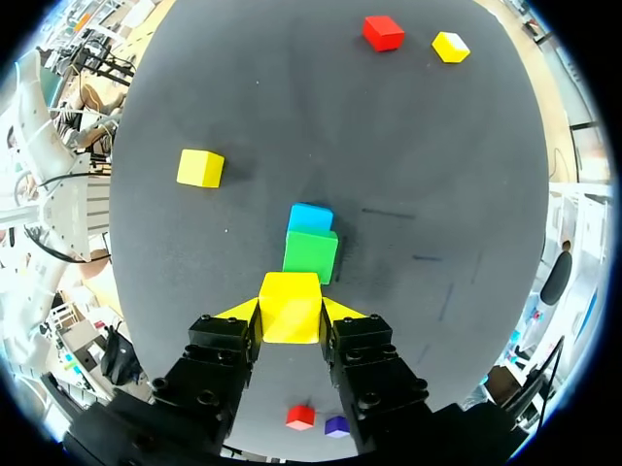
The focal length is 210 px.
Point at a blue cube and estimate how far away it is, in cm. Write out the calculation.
Position in the image: (309, 216)
Endpoints: (290, 216), (332, 216)
Span in pixels = 332 - 290 = 42 px
Physical span ≈ 3.1 cm
Distance = focal length · physical span / span in pixels = 210 · 3.1 / 42 = 15.5 cm
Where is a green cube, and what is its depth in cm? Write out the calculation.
Position in the image: (309, 247)
Endpoints: (286, 250), (334, 259)
Span in pixels = √((334 - 286)² + (259 - 250)²) = 49 px
Physical span ≈ 3.0 cm
Distance = focal length · physical span / span in pixels = 210 · 3.0 / 49 = 12.9 cm
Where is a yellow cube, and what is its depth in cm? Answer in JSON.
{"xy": [199, 170], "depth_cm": 15.4}
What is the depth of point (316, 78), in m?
0.16
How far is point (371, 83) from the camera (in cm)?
15.2
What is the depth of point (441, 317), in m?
0.17
